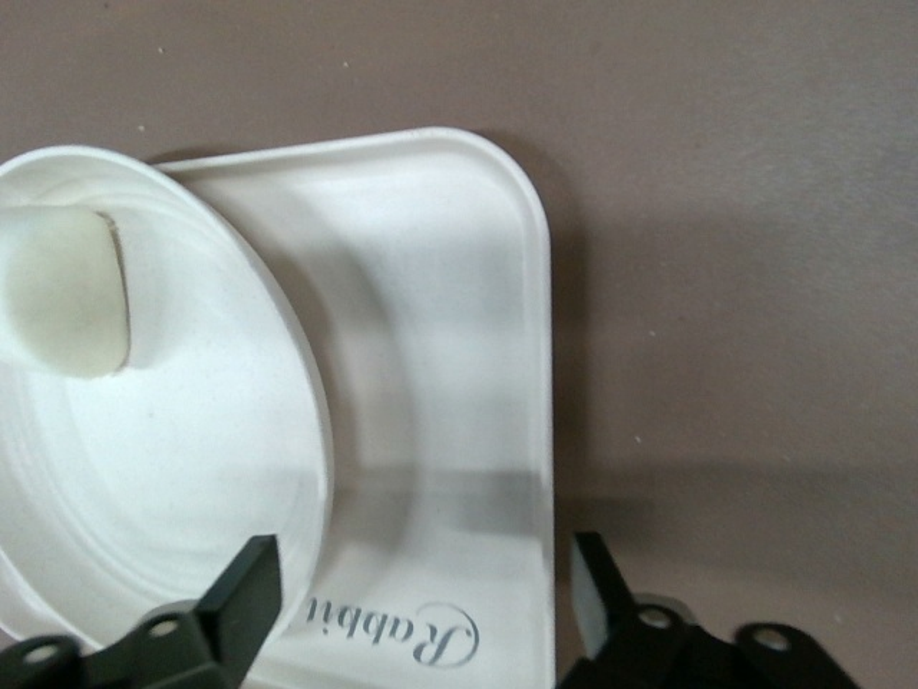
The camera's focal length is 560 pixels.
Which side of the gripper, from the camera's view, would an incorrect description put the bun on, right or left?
right

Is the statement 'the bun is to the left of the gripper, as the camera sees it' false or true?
true

